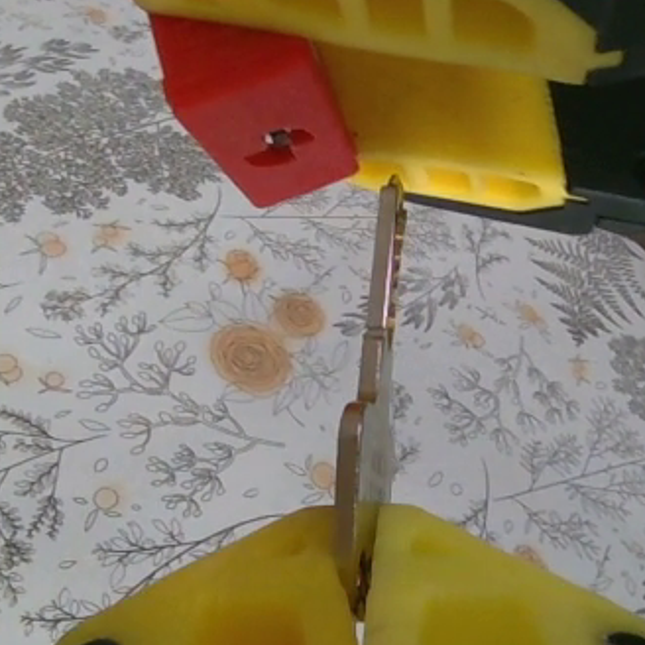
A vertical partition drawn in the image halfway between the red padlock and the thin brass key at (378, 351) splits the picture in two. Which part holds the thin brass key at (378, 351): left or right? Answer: right
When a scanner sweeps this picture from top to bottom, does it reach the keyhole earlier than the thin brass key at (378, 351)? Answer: yes
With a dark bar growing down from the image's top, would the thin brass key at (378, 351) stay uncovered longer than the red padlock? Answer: yes
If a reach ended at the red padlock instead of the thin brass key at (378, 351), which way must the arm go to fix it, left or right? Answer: right
